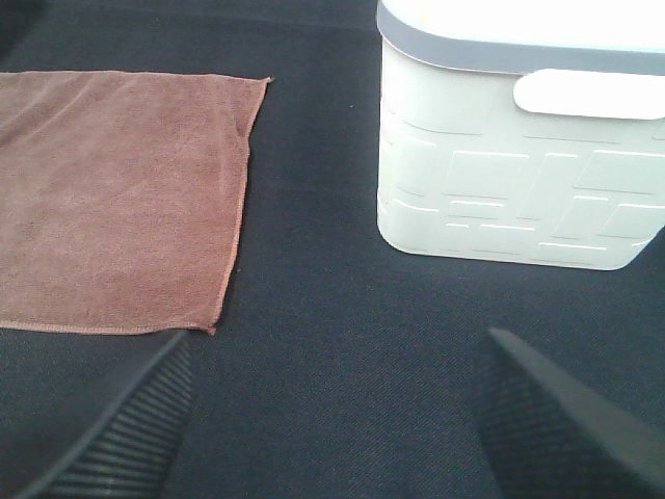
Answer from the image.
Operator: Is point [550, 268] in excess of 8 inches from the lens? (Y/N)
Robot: Y.
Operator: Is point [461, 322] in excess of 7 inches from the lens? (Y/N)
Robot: Y.
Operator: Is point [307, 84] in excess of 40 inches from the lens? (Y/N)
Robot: N.
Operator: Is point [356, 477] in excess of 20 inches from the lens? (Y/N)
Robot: N.
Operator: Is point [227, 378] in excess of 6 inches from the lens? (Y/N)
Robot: Y.
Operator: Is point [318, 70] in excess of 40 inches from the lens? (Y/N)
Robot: N.
